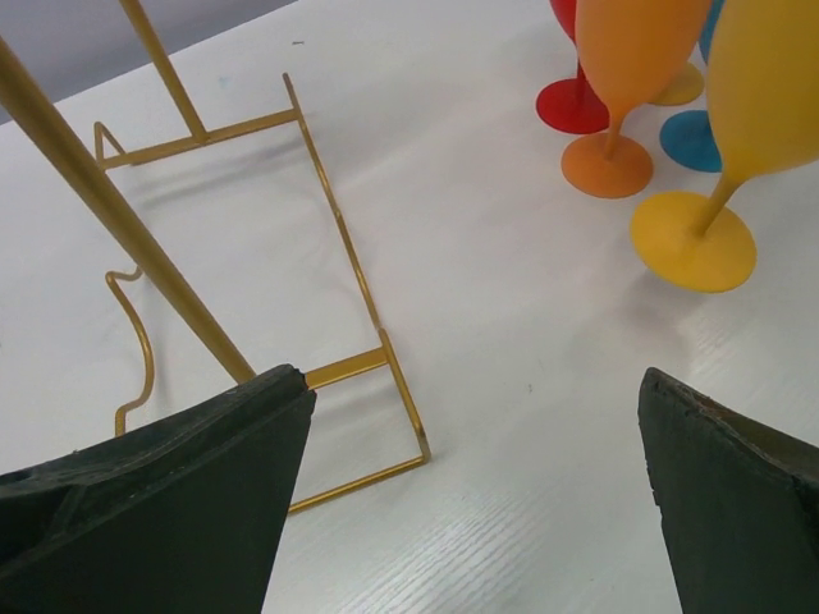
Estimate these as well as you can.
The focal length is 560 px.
The approach depth from the fingertips to the gold rack at [103, 201] is about 51 mm.
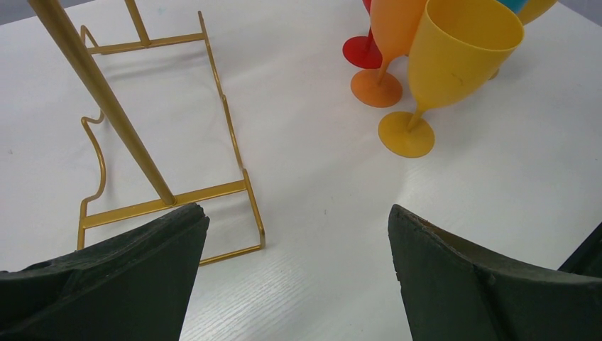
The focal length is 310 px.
The approach depth from the fingertips to the gold rack at [51, 13] is about 46 mm.
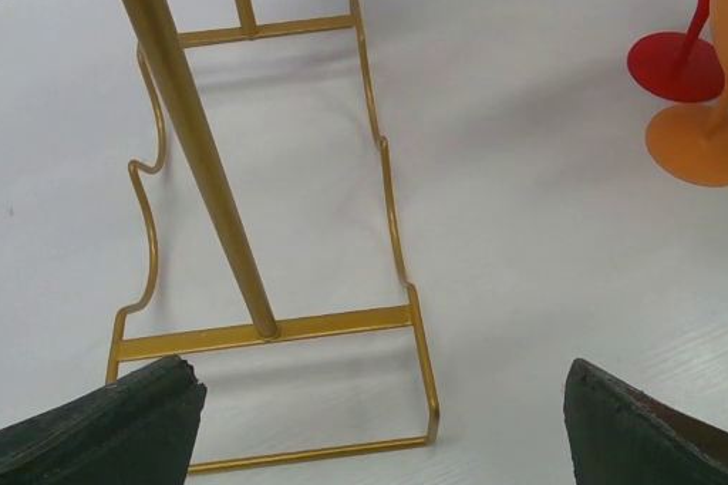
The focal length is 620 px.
The approach depth from the fingertips to the gold rack at [165, 71] is about 70 mm.
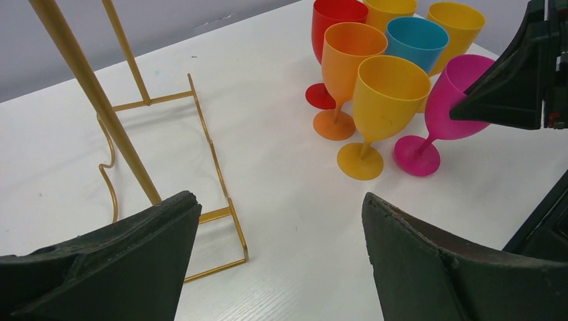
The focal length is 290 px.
The approach depth from the fingertips to the gold rack at [97, 100] is about 63 mm.
